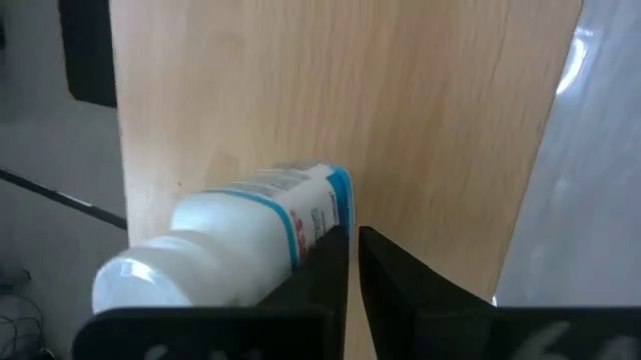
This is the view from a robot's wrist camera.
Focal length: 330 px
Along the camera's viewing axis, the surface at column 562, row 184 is 22.6 cm out.
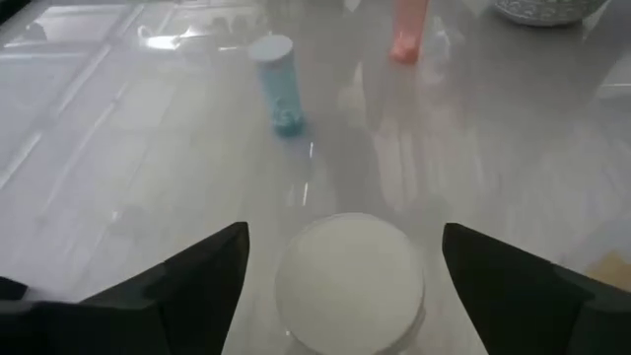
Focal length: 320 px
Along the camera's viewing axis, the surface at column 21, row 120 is 26.2 cm out.
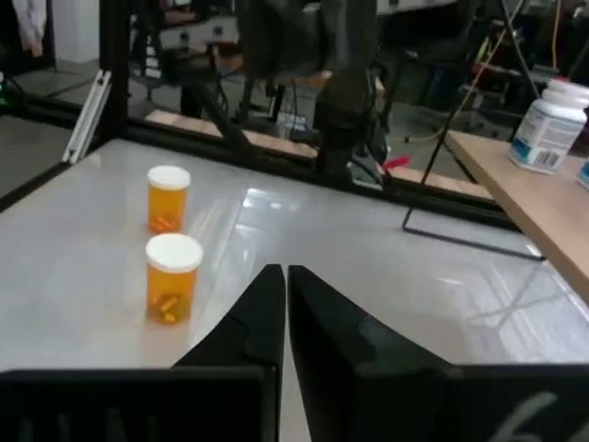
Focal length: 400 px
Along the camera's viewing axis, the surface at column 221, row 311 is 36.1 cm out.
